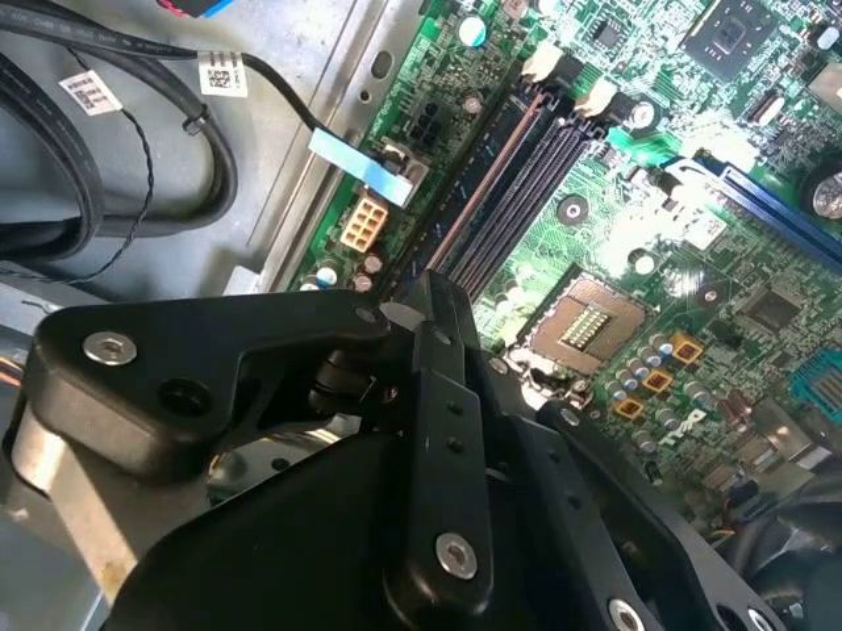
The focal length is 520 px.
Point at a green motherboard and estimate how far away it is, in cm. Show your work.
Location: (624, 272)
Opposite edges: (301, 264), (826, 264)
Span in the image = 826 − 301 = 525 px
Real span ≈ 21.0 cm
Depth = focal length × real span / span in the image = 520 × 21.0 / 525 = 20.8 cm
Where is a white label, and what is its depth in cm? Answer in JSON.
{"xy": [86, 88], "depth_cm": 17.0}
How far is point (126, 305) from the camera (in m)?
0.078
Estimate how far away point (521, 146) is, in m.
0.177
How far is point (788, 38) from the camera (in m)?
0.166
